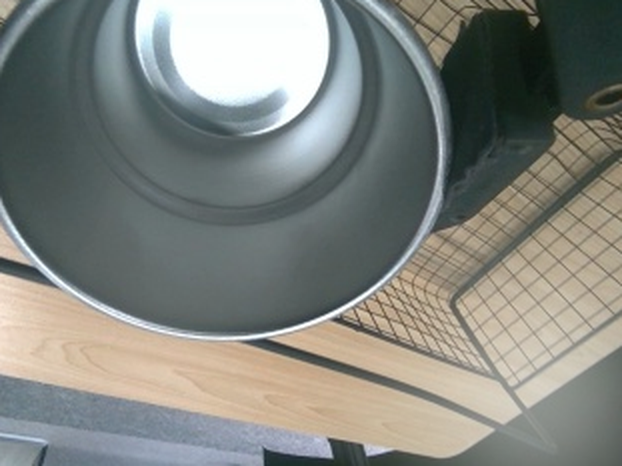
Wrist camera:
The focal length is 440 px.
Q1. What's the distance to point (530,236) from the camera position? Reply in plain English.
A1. Its depth is about 314 millimeters.

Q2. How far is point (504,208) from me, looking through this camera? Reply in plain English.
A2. Close to 296 millimeters.

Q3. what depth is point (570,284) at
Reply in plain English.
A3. Looks like 362 millimeters.

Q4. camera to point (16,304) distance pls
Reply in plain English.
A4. 257 millimeters.

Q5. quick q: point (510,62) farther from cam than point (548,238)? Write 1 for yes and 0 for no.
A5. 0

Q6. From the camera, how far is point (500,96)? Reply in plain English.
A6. Point (500,96) sits about 65 millimeters away.

